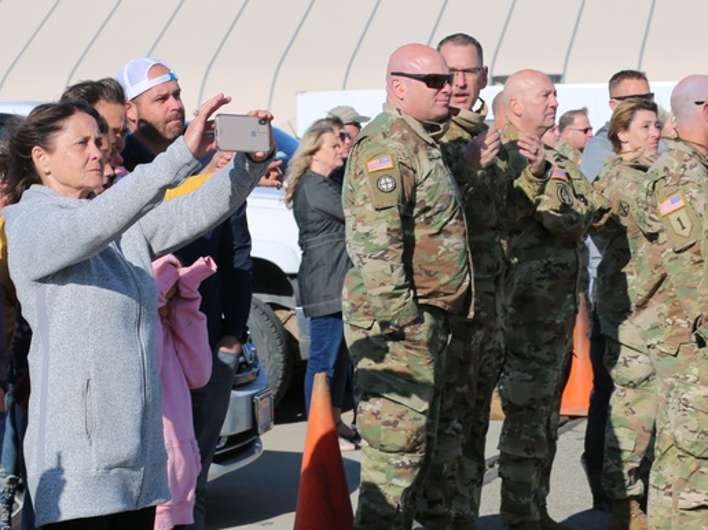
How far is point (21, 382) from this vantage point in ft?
17.4

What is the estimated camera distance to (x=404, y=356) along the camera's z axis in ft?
20.7

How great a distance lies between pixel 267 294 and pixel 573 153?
8.43 feet

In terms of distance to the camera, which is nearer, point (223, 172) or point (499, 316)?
point (223, 172)

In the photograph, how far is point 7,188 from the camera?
4.87m

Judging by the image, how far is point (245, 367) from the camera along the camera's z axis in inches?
324

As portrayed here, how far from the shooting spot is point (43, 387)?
4371mm

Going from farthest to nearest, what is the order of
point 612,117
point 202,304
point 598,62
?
point 598,62 > point 612,117 > point 202,304

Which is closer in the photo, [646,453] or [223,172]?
[223,172]

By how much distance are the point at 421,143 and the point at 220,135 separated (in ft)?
8.07

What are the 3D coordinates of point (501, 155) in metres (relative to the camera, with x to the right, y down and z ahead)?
(0.66, -0.49, 7.18)

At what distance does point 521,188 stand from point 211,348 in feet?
6.77

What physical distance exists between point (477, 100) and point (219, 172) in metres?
3.80

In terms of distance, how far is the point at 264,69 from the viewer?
187ft

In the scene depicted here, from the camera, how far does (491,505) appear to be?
864 cm

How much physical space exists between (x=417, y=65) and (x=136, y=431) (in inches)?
104

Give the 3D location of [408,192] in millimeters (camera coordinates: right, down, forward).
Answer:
(219, -287, 6353)

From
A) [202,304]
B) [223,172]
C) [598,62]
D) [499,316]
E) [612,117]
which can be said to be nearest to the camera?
[223,172]

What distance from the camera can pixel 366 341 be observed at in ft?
20.9

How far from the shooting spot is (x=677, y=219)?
6697 millimetres

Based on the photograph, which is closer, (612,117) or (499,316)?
(499,316)

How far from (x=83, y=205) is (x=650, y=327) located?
145 inches

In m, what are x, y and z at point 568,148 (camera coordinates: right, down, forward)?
(1.33, -0.72, 9.88)
